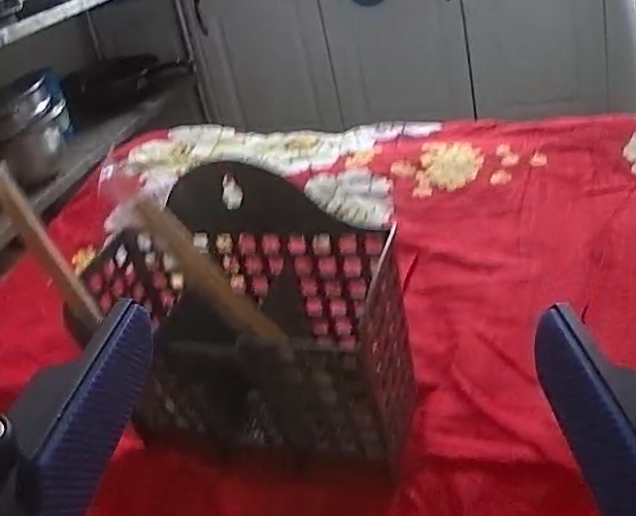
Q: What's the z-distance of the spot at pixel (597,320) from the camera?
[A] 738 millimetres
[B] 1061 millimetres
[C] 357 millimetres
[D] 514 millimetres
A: [C] 357 millimetres
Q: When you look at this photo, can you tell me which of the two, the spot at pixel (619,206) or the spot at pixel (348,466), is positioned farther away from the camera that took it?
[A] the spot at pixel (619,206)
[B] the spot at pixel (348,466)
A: [A] the spot at pixel (619,206)
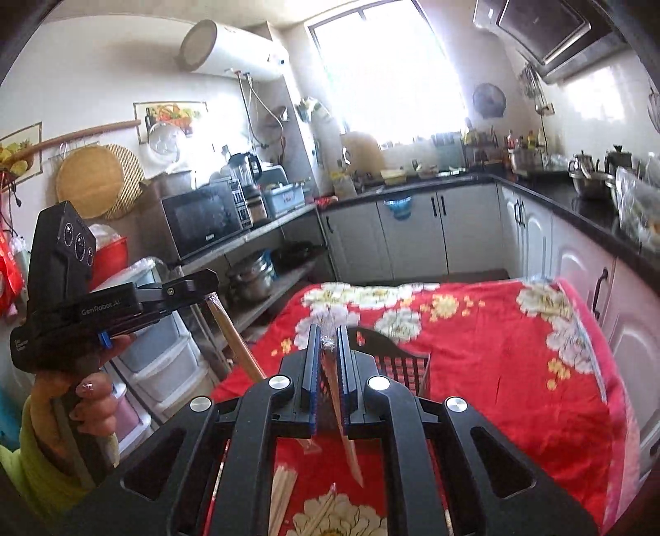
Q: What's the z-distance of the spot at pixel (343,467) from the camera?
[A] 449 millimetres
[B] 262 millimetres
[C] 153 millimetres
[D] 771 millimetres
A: [B] 262 millimetres
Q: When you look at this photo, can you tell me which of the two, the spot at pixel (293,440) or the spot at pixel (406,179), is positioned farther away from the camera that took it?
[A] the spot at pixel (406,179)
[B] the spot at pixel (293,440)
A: [A] the spot at pixel (406,179)
